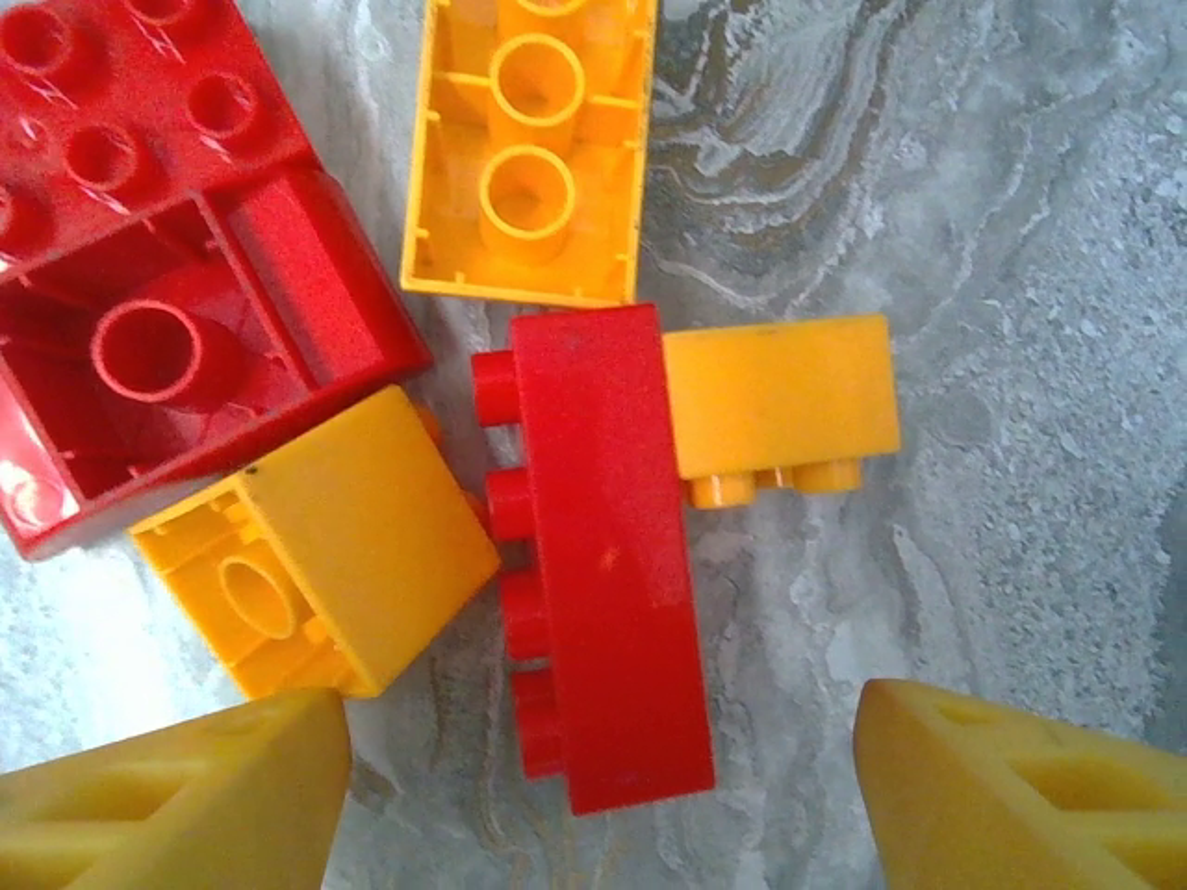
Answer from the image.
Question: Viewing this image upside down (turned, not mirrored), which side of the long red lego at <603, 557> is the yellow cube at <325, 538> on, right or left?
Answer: right

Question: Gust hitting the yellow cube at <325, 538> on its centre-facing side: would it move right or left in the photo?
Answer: left

